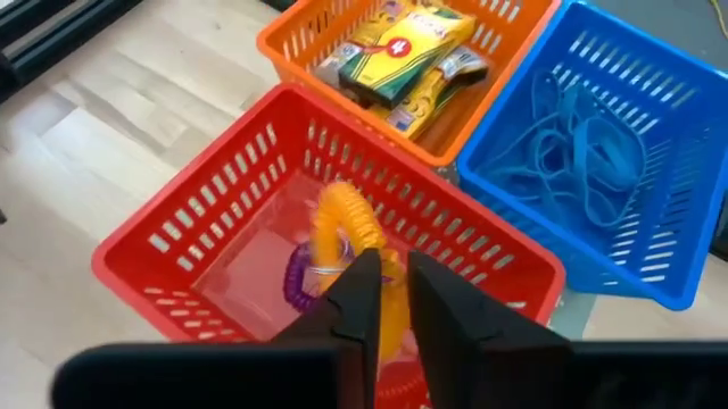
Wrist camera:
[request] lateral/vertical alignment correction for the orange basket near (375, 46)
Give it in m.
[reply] 0.003 metres to the left; 0.066 metres up
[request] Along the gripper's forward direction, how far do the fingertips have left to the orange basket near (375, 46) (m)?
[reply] 0.137 metres
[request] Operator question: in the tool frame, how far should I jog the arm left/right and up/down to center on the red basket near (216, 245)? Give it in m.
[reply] 0.084 metres to the left; 0.029 metres down
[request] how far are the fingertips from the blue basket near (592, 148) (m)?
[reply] 0.189 metres
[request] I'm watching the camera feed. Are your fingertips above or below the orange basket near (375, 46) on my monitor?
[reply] below
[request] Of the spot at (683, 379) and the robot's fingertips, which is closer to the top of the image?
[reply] the robot's fingertips
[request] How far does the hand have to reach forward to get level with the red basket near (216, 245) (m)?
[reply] 0.070 metres
